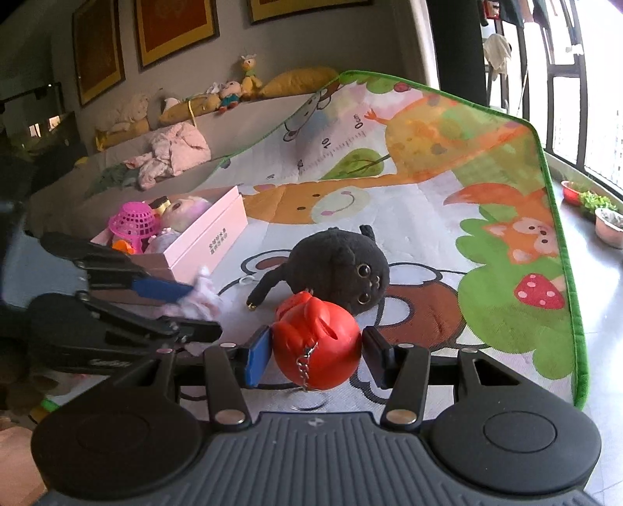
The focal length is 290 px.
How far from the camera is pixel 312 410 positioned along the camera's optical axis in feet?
0.582

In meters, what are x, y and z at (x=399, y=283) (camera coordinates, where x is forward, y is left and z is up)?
(0.278, -0.082, -0.020)

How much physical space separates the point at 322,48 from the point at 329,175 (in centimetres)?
106.4

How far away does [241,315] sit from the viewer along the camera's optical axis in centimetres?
26.8

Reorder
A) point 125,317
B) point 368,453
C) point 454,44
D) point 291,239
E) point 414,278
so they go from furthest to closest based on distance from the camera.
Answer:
point 454,44
point 291,239
point 414,278
point 125,317
point 368,453

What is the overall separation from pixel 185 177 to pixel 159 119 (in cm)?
69.9

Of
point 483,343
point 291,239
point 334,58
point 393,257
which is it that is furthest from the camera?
point 334,58

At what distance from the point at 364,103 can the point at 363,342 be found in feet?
2.345

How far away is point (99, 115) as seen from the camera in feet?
5.456

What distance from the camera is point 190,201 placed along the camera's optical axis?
0.357 m

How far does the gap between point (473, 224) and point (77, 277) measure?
0.441 m

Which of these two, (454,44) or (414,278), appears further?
(454,44)

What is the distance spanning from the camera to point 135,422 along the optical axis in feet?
0.153

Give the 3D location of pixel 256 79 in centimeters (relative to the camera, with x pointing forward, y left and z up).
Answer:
(136.8, 33.0, 103.0)

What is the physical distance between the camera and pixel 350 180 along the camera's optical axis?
0.567m

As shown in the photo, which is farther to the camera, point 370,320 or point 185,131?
point 185,131

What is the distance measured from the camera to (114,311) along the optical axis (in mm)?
137

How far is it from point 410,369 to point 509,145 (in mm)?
566

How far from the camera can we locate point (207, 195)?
413 mm

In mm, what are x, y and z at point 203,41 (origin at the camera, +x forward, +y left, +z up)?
(1309, 699, 1376)

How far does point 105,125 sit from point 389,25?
1.976m

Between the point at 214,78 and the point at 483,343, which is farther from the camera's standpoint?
the point at 214,78

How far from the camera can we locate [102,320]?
13.1 cm
